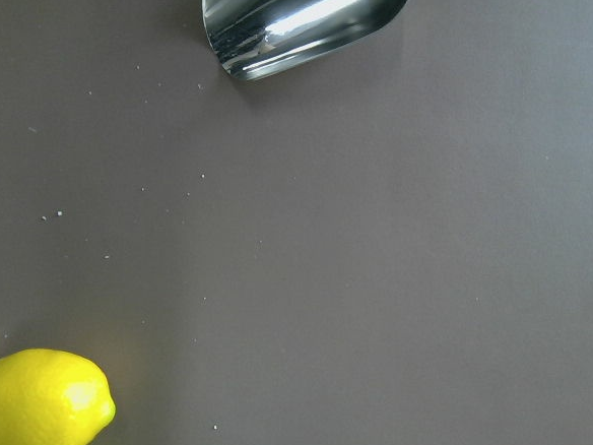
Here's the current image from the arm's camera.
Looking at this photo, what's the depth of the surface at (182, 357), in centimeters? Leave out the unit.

33.9

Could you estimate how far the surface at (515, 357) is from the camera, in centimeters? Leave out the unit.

34.8

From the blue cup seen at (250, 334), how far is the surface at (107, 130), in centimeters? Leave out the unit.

blue cup not found

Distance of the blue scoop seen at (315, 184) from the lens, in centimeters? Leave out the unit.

not visible

